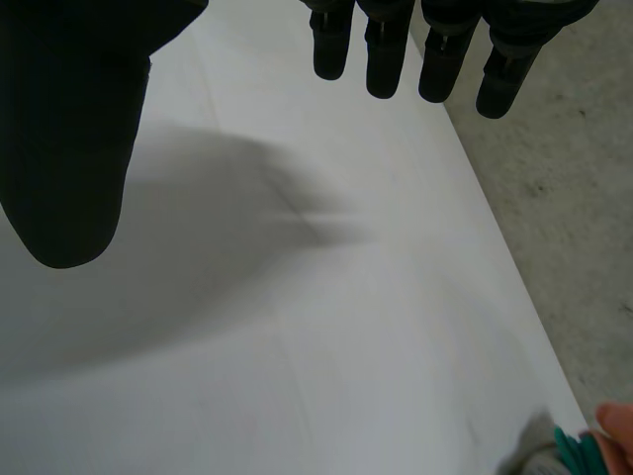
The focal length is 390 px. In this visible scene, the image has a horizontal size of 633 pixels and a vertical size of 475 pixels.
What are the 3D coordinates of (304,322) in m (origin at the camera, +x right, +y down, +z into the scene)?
(-0.004, 0.044, 0.196)

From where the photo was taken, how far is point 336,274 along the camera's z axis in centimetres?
23.3

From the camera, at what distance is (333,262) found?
23.5 cm

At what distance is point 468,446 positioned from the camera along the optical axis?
0.876 ft

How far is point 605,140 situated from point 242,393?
2.008ft

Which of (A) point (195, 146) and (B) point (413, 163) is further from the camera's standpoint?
(B) point (413, 163)

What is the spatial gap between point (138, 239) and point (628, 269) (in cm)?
62.5

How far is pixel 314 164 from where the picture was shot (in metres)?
0.263

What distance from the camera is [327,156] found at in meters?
0.281

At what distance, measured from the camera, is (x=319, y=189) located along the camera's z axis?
25.7cm

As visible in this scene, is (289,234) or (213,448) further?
(289,234)

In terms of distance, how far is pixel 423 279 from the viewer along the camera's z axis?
32.0 centimetres

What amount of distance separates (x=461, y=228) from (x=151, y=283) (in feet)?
1.290

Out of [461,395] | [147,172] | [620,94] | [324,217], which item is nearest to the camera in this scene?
[147,172]

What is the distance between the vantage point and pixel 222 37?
0.785 ft

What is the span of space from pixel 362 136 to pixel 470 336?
0.663 feet

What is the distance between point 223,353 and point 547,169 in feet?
1.962

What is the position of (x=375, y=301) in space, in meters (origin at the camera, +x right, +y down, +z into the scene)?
(0.040, 0.043, 0.251)

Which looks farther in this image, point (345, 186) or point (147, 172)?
point (345, 186)

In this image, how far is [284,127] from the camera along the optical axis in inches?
9.98

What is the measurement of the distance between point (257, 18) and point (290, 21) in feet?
0.158

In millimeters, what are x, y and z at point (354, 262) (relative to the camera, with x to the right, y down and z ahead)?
(27, 18, 252)

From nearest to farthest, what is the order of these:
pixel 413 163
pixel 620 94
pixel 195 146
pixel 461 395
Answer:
pixel 195 146 → pixel 461 395 → pixel 413 163 → pixel 620 94
